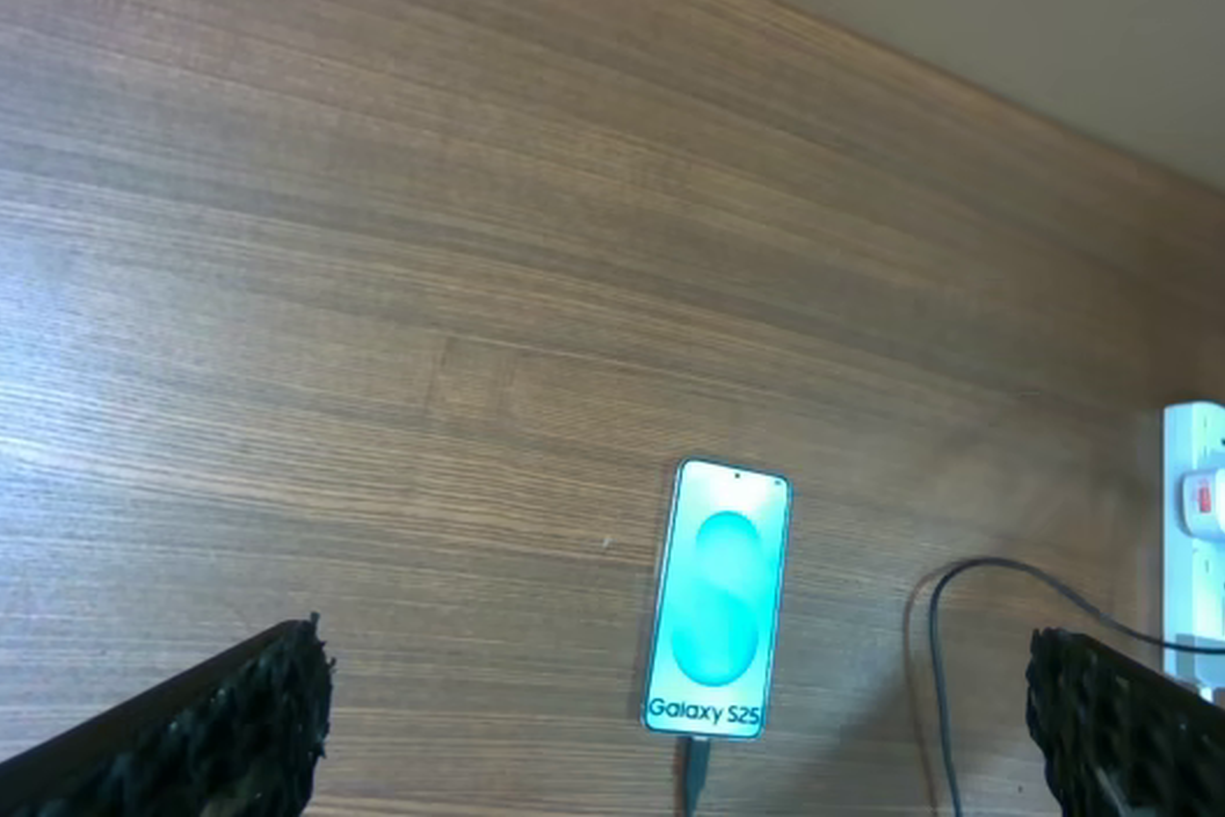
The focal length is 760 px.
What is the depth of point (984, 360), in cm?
52.9
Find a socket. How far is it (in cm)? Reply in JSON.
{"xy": [1205, 618], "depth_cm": 53.3}
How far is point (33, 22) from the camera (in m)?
0.353
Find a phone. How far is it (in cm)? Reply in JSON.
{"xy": [708, 676], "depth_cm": 40.6}
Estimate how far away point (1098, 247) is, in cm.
59.5
